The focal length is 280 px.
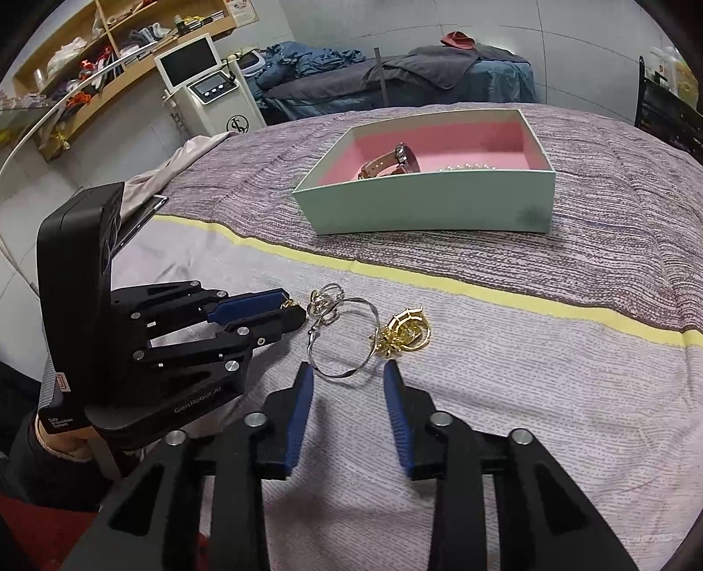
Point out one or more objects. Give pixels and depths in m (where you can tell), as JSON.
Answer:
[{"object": "gold ornament", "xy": [406, 334], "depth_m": 0.142}, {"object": "white machine", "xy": [212, 100], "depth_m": 1.031}, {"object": "bangle", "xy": [346, 339]}]

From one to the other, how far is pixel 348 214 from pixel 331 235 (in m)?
0.033

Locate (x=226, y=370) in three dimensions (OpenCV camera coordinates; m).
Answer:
(-0.058, 0.039, 0.114)

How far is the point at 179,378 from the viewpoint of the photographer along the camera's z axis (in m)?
0.100

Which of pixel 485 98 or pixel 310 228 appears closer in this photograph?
pixel 310 228

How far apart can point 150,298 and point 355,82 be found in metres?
1.108

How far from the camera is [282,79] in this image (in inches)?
56.51

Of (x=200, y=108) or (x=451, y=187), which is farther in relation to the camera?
(x=200, y=108)

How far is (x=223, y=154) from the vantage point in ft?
1.804

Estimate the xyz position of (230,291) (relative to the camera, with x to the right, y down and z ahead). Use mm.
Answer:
(-107, 5, 226)

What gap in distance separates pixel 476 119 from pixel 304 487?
33.3 centimetres

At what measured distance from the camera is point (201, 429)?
0.140m

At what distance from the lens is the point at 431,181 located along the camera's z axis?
0.532 ft

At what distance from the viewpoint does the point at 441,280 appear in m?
0.164

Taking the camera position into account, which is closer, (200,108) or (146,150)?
(200,108)

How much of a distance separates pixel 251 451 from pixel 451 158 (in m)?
0.296

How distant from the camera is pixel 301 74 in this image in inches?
55.52

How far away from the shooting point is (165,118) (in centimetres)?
117.0
